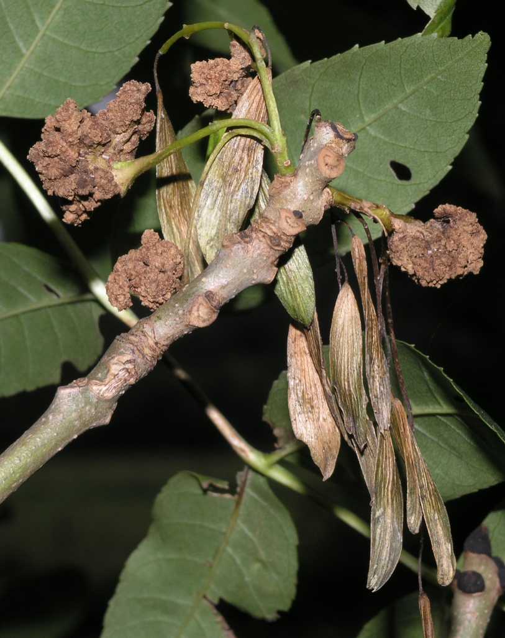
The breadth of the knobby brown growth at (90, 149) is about 1.8 centimeters.
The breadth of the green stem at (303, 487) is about 0.3 centimeters.
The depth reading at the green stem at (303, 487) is 30.4 centimeters.
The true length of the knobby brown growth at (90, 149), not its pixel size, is 2.6 centimeters.
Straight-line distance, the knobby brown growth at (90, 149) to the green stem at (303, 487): 11.8 centimeters.
